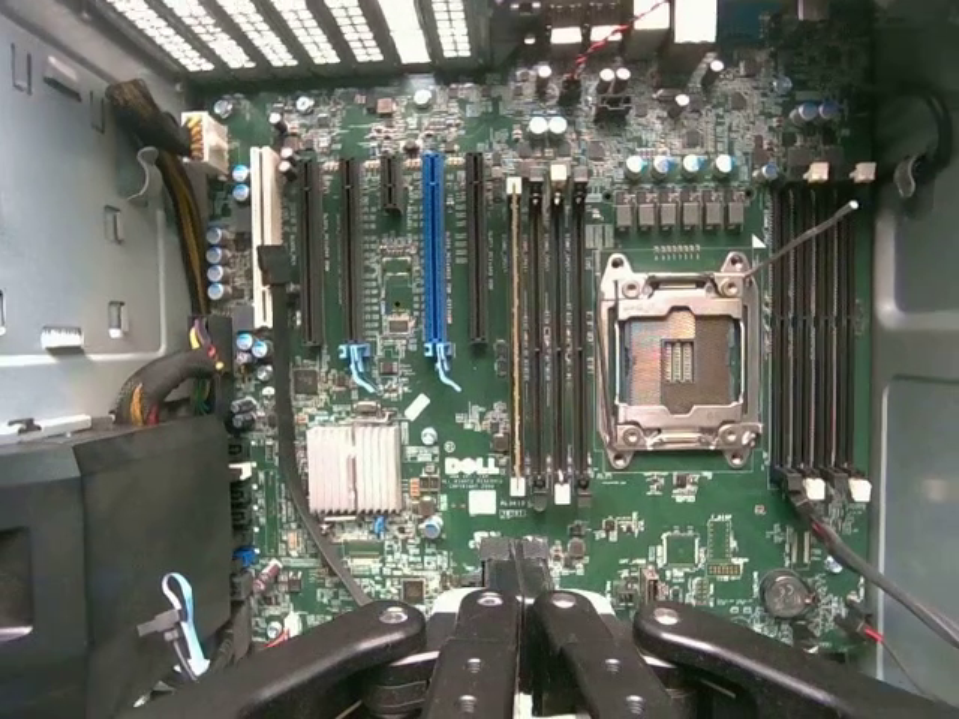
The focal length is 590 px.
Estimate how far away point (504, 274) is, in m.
0.29
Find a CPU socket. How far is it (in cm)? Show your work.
Pixel: (681, 351)
Edges: (677, 274), (680, 450)
Span in pixels = √((680 − 677)² + (450 − 274)²) = 176 px
Physical span ≈ 8.4 cm
Depth = focal length × physical span ÷ span in pixels = 590 × 8.4 ÷ 176 = 28.2 cm
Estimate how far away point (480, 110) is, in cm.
28.6
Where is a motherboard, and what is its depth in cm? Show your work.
Pixel: (561, 343)
Edges: (236, 334), (869, 327)
Span in pixels = √((869 − 236)² + (334 − 327)²) = 633 px
Physical span ≈ 30.7 cm
Depth = focal length × physical span ÷ span in pixels = 590 × 30.7 ÷ 633 = 28.6 cm
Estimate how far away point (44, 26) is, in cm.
20.3
